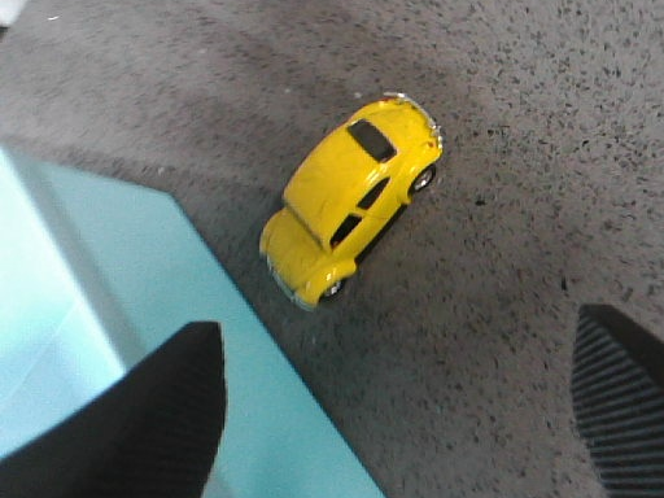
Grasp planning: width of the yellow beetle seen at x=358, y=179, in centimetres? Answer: 4.8
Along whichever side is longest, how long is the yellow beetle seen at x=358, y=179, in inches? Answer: 4.3
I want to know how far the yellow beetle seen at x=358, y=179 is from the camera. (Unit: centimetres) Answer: 27.6
